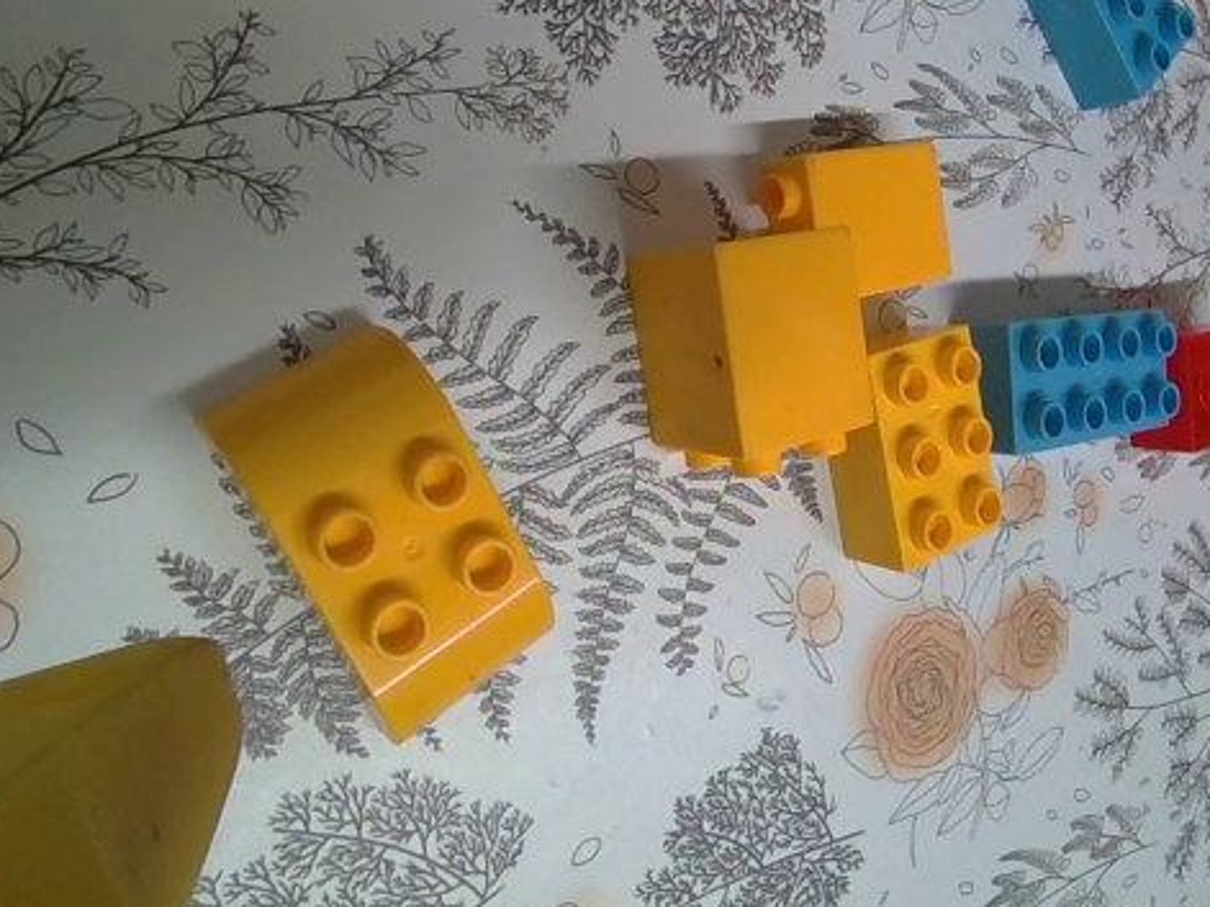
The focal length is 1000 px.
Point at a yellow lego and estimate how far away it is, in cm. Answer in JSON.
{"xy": [353, 456], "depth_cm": 15.0}
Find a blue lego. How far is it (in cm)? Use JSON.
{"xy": [1067, 378], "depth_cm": 24.5}
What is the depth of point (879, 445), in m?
0.21
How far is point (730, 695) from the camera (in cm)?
21.0
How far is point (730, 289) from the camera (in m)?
0.17
